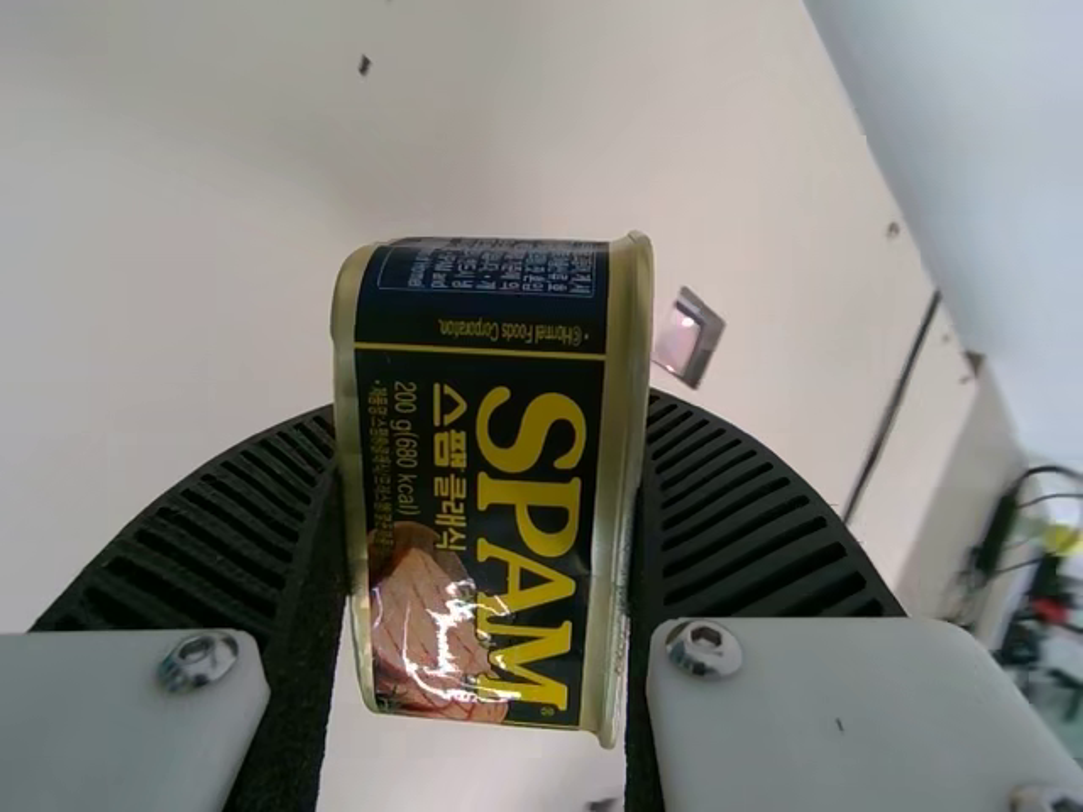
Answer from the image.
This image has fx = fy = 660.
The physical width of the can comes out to 0.05 metres.
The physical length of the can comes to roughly 0.08 metres.
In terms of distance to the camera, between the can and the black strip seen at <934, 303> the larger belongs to the black strip.
